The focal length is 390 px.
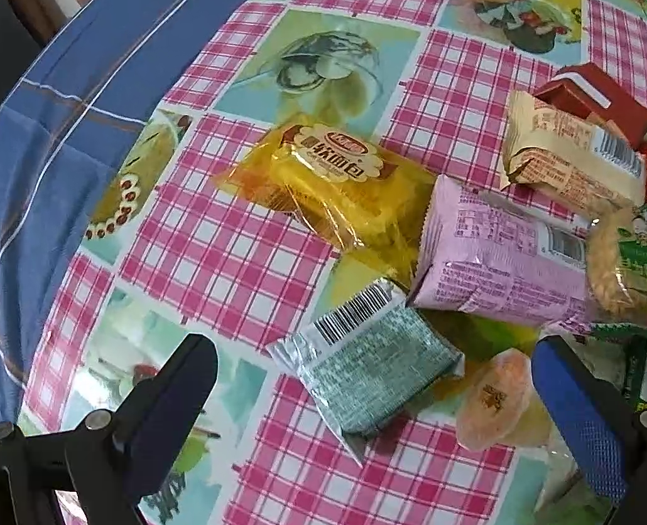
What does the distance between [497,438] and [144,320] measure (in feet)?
0.627

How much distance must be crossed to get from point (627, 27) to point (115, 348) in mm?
467

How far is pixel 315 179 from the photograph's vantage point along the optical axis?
163mm

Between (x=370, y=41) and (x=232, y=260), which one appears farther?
(x=370, y=41)

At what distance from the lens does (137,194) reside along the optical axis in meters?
0.236

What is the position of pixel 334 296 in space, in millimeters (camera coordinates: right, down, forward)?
(5, 17, 195)

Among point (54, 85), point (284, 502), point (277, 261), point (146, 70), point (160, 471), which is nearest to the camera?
point (160, 471)

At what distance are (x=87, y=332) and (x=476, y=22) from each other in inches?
13.76

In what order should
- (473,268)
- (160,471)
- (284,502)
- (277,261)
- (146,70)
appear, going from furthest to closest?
(146,70), (277,261), (284,502), (473,268), (160,471)

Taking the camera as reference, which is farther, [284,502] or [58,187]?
[58,187]

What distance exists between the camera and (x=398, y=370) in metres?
0.155

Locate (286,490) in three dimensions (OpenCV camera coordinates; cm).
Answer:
(-2.1, 11.3, 16.8)

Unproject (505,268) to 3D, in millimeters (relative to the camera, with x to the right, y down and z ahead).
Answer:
(73, 3, 144)

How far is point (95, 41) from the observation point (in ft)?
1.035

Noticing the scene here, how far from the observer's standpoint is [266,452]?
177 millimetres

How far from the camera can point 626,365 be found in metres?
0.145

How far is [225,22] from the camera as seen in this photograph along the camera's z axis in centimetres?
27.9

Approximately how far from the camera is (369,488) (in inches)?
6.39

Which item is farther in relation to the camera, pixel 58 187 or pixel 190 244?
pixel 58 187

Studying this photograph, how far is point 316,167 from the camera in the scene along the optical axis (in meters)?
0.163

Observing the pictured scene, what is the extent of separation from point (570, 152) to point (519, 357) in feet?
0.343

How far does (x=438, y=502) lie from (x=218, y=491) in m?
0.110

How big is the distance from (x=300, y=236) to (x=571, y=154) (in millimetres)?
149
